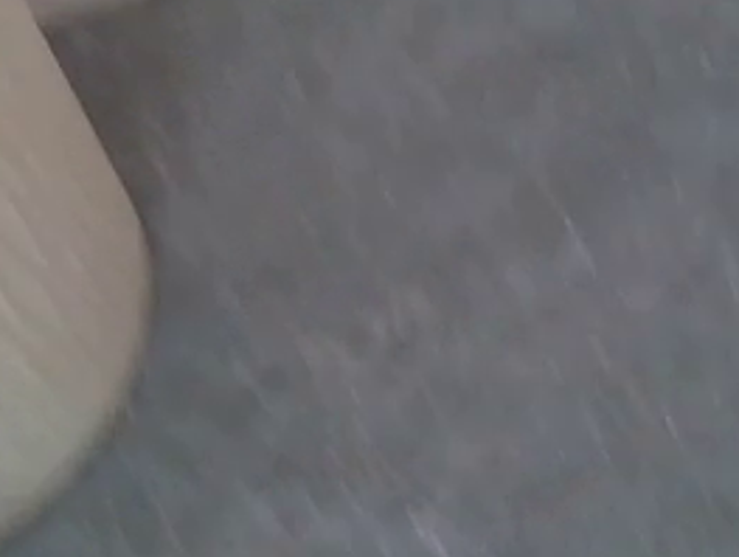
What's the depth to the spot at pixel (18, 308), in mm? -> 343 mm
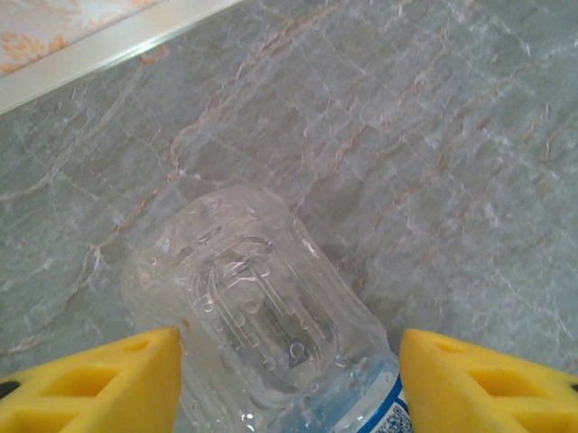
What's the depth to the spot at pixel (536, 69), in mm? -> 152 mm
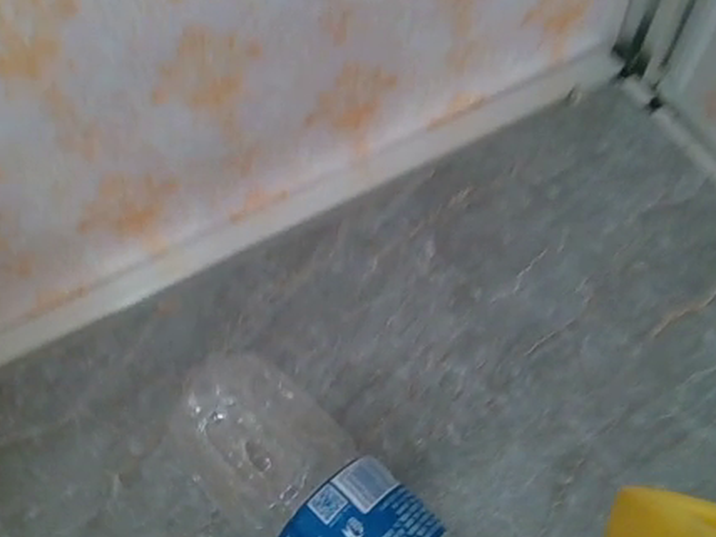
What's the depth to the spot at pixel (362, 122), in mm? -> 400 mm
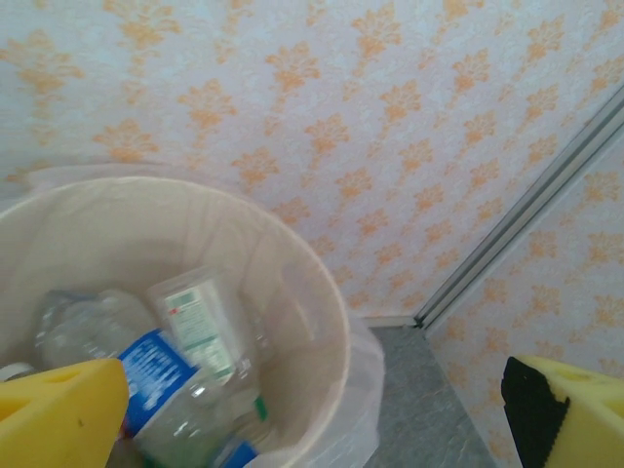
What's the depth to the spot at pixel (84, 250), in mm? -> 341 mm
